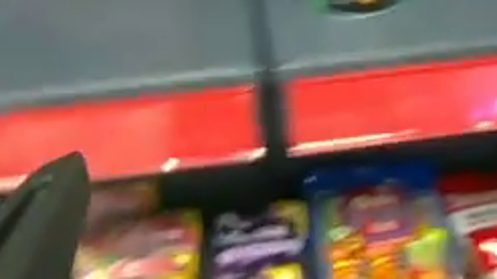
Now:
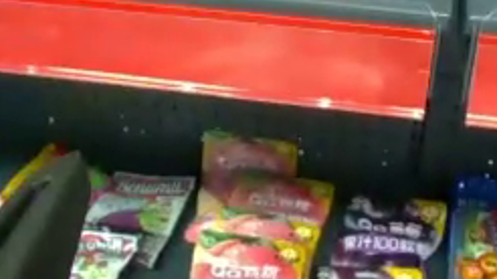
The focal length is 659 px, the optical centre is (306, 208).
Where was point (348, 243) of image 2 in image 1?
[225, 258]
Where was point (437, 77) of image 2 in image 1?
[265, 119]
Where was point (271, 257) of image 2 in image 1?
out of view
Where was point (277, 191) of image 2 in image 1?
[148, 227]
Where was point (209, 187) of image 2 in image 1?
[80, 240]
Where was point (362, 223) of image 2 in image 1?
[233, 236]
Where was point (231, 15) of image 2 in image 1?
[76, 110]
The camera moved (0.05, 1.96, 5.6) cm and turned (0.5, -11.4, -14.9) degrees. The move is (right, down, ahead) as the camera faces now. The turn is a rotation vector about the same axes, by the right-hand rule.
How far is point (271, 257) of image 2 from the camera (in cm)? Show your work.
In image 1: out of view, so can't triangulate
Depth by eye ~ 65.7 cm
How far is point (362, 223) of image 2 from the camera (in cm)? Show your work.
In image 1: (233, 236)
Lens distortion: small
With the camera's turn undone = (233, 236) rotated by (-0.5, 11.4, 14.9) degrees = (358, 239)
Shift in y = 239 - 223 = 16 px
Pixels from centre = 239 - 208 = 31 px
Depth = (focal length * move down - pixels from centre * move ahead) / shift = (659 * 1.96 - 31 * 5.6) / 16 = (1291.64 - 173.6) / 16 = 1118.04 / 16 = 69.9 cm
